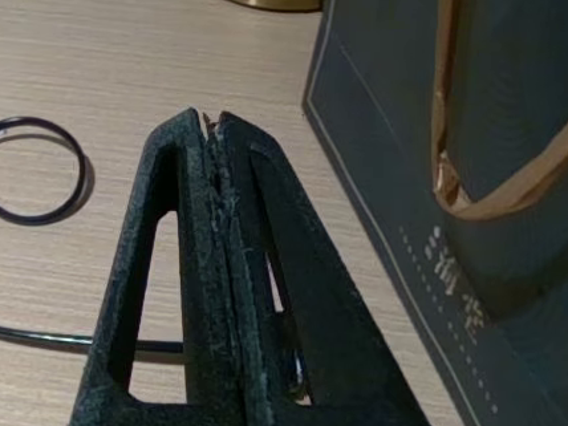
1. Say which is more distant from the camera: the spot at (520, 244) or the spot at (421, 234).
The spot at (421, 234).
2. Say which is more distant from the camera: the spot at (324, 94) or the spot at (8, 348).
The spot at (324, 94).
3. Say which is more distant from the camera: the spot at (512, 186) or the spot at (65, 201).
The spot at (65, 201).
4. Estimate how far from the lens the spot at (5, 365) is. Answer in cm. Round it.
31 cm.
